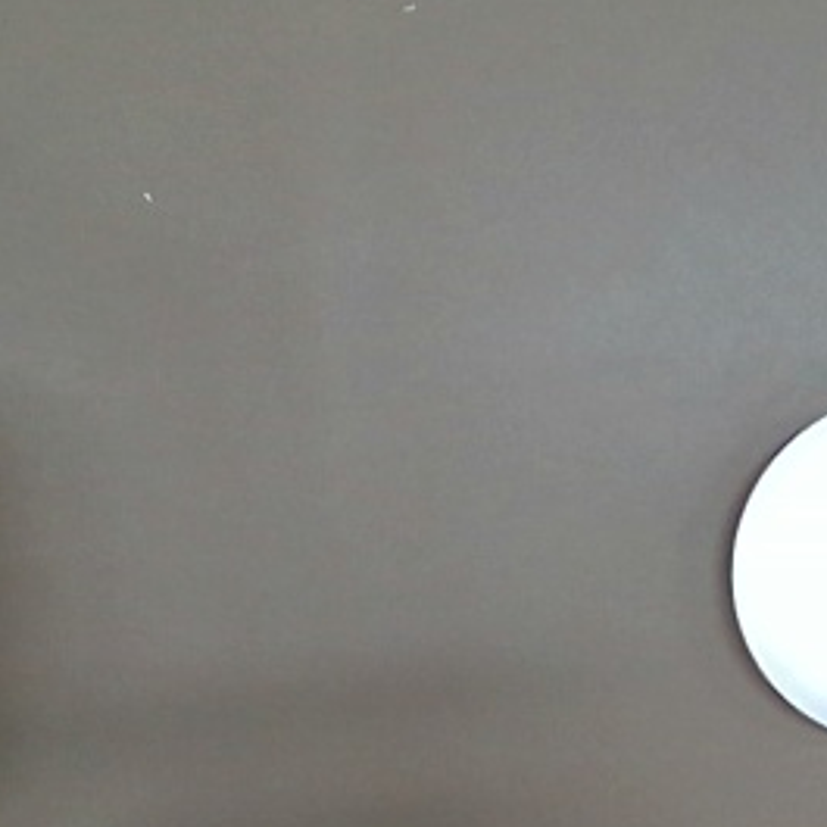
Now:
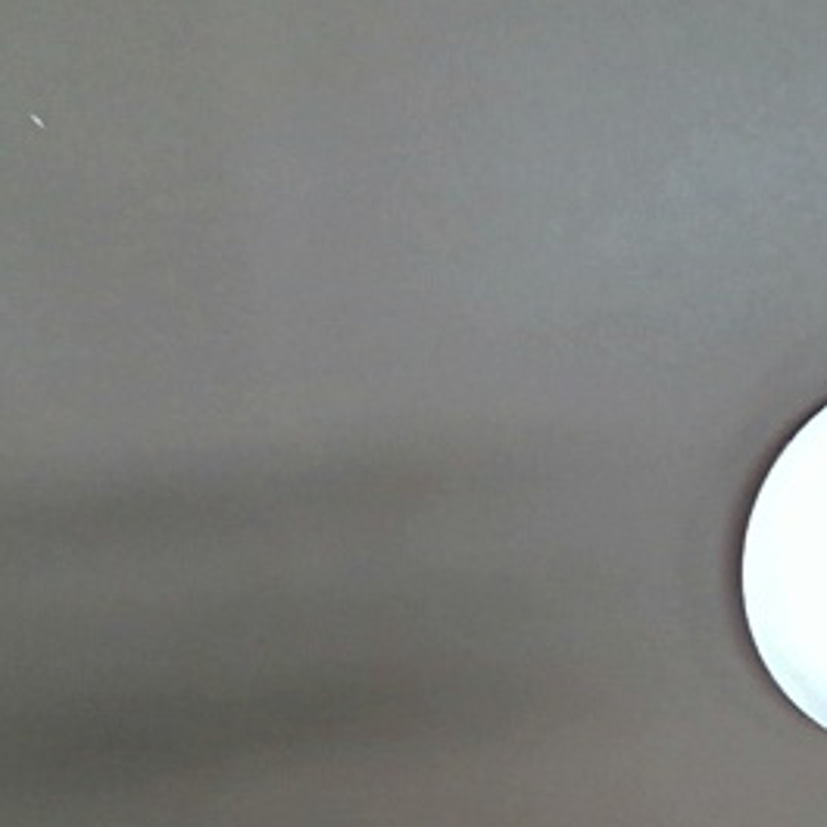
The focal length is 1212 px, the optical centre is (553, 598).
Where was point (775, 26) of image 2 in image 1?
[753, 124]
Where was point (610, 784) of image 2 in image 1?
[619, 770]
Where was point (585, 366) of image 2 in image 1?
[597, 401]
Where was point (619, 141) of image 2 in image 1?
[626, 216]
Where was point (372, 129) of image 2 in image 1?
[423, 205]
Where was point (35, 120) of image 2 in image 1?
[147, 197]
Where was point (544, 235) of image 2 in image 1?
[564, 291]
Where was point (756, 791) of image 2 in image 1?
[749, 777]
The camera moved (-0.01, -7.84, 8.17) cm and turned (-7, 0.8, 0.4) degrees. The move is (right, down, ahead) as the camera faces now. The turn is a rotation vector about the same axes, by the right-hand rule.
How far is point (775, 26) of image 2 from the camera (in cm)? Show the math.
In image 1: (753, 124)
Lens distortion: small
Corrected for the turn = (753, 124) rotated by (7, -0.8, -0.4) degrees = (743, -56)
Shift in y = -56 - 26 = -82 px
Pixels from centre = -56 - 598 = -654 px
Depth = (focal length × move down - pixels from centre × move ahead) / shift = (1212 × (-7.84) - (-654) × 8.17) / (-82) = (-9502.08 - (-5343.18)) / (-82) = -4158.9 / (-82) = 50.7 cm
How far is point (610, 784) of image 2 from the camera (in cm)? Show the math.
In image 1: (619, 770)
Lens distortion: small
Corrected for the turn = (619, 770) rotated by (7, -0.8, -0.4) degrees = (602, 620)
Shift in y = 620 - 784 = -164 px
Pixels from centre = 620 - 598 = 22 px
Depth = (focal length × move down - pixels from centre × move ahead) / shift = (1212 × (-7.84) - 22 × 8.17) / (-164) = (-9502.08 - 179.74) / (-164) = -9681.82 / (-164) = 59.0 cm
